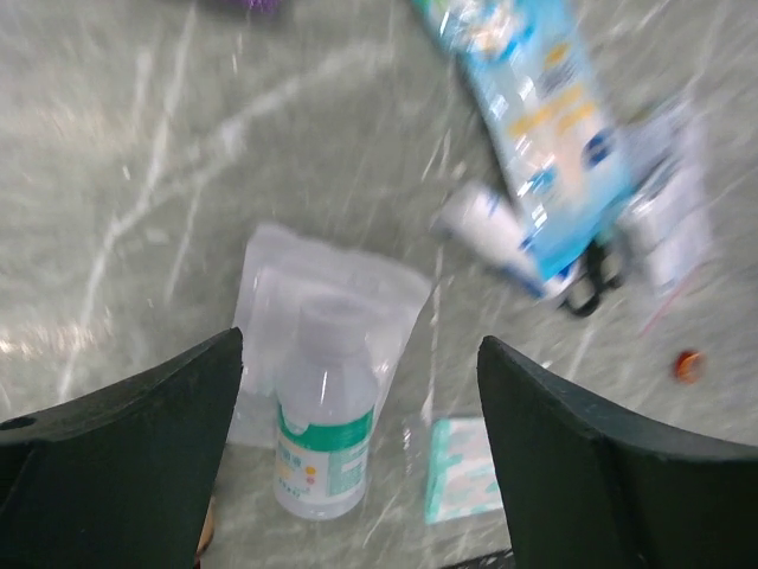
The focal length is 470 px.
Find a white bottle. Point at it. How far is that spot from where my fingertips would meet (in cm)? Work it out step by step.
Where the fingertips would meet: pixel (358, 342), depth ≈ 14.9 cm
White bottle: pixel (327, 388), depth ≈ 19.4 cm
Ahead = object depth - fingertip depth = 19.4 - 14.9 = 4.5 cm
Right of the fingertips ≈ -1.5 cm
Down from the fingertips ≈ 2.4 cm
Straight-line distance = sqrt(ahead^2 + right^2 + down^2) = sqrt(4.5^2 + (-1.5)^2 + 2.4^2) = 5.3 cm
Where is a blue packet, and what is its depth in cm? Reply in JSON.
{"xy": [519, 50], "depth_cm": 23.3}
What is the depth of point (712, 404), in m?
0.39
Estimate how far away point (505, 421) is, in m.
0.12
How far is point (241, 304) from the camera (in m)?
0.22
